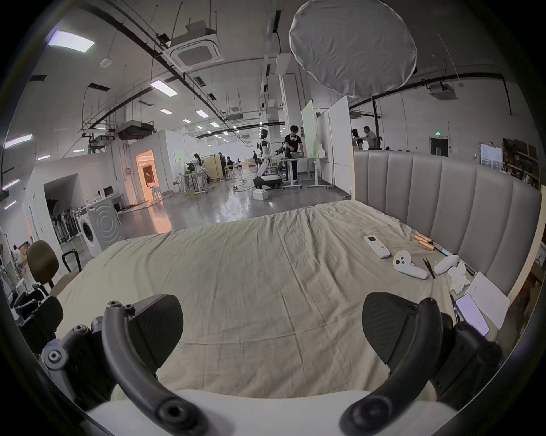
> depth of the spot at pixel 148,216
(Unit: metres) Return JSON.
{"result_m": 3.72}
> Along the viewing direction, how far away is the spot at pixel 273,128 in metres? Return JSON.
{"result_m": 6.48}
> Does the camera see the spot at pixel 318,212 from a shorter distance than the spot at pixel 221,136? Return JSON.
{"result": true}
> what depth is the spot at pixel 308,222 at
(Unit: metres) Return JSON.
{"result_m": 0.83}
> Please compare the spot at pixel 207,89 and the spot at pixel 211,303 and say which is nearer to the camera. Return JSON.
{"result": "spot at pixel 211,303"}
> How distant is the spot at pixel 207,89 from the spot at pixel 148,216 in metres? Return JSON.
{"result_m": 6.06}
